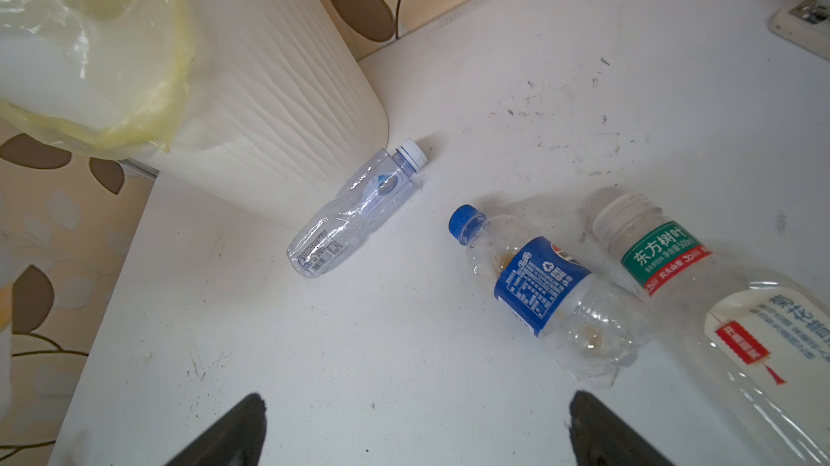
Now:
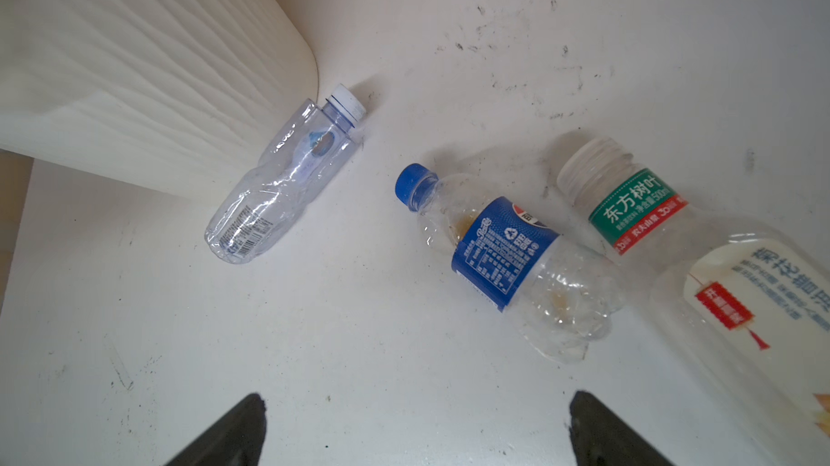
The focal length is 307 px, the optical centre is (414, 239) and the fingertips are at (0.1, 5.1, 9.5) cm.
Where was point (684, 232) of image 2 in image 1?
[707, 277]
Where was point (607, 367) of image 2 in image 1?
[634, 393]
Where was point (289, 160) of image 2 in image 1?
[359, 196]
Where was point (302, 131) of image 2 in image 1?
[372, 173]
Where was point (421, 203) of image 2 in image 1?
[470, 238]
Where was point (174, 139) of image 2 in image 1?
[280, 173]
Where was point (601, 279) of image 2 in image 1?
[630, 313]
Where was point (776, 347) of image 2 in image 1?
[792, 383]
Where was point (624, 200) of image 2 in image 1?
[652, 246]
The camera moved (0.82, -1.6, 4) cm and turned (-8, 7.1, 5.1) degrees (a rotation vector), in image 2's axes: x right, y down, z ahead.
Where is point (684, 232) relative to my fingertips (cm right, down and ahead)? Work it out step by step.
Same point in image 1: (707, 277)
Lens distortion: small
Without the rotation = (707, 277) rotated by (8, -7.1, -5.1) degrees = (641, 210)
Parallax in x = 641 - 684 = -43 px
Pixels from centre = 641 - 414 = 227 px
Depth = (focal length * move right - pixels from centre * move ahead) / parallax = (307 * 0.82 - 227 * 4) / (-43) = (251.74 - 908) / (-43) = -656.26 / (-43) = 15.3 cm
Right of the camera = (x - centre x) * depth / focal length = (684 - 414) * 15.3 / 307 = 13.5 cm
Down from the camera = (y - centre y) * depth / focal length = (232 - 239) * 15.3 / 307 = -0.3 cm
Offset = (right, down, depth) - fingertips = (13.5, -0.3, 15.3) - (0.1, 5.1, 9.5) = (13.4, -5.4, 5.8) cm
Would closing now pinch that exact spot? no
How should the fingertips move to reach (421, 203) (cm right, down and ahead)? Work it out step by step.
Same point in image 1: (470, 238)
Lens distortion: small, but non-square pixels can throw off triangulation
Depth by eye ~ 21.9 cm
Right of the camera ~ 0.5 cm
Down from the camera ~ -2.4 cm
Offset = (right, down, depth) - fingertips = (0.5, -2.4, 21.9) - (0.1, 5.1, 9.5) = (0.4, -7.5, 12.4) cm
Would closing now pinch that exact spot? no
